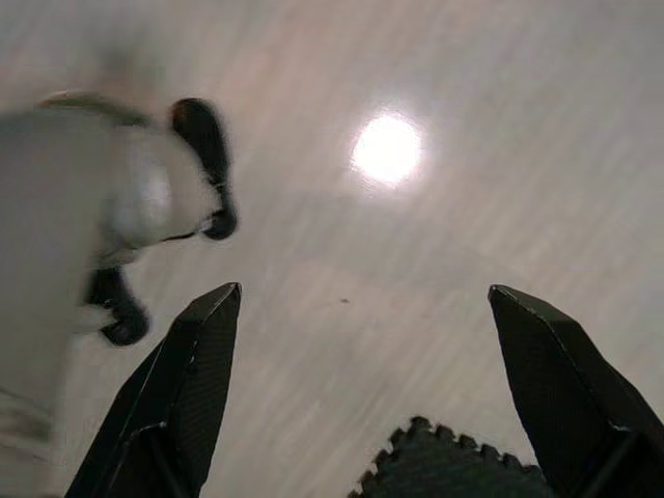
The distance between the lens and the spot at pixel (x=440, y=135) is 22.9 inches.
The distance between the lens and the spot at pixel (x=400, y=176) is 23.3 inches.
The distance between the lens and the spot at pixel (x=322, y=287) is 24.3 inches.
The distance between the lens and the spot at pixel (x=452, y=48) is 21.9 inches.
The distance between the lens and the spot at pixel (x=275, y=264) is 23.8 inches.
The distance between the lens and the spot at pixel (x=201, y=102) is 21.6 inches.
